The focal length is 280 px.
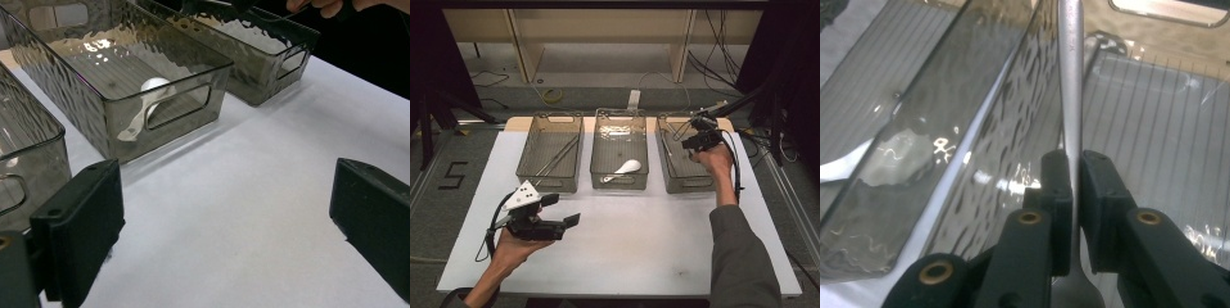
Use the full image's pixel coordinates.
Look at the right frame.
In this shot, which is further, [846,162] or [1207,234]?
[846,162]

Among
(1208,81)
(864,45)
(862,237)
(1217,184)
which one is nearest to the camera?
(862,237)

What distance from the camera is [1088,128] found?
0.706 feet

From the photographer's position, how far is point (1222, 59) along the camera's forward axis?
210 mm

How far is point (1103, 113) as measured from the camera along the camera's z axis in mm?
217

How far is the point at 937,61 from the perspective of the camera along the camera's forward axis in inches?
6.63

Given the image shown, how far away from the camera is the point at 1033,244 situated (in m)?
0.060

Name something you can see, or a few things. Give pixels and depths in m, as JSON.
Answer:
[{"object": "metal utensil handle", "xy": [1071, 77], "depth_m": 0.110}]

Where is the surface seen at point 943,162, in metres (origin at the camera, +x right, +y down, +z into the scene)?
(-0.059, 0.006, 0.210)

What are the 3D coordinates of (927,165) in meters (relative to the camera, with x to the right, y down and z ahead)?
(-0.065, 0.008, 0.194)

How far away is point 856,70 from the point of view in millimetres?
268

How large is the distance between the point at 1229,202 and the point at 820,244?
0.237m

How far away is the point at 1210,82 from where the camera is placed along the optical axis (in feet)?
0.696

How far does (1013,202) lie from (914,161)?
0.239ft

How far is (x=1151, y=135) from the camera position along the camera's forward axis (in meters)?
0.205

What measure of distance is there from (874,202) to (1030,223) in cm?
12.6

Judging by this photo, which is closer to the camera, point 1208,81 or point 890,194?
point 890,194
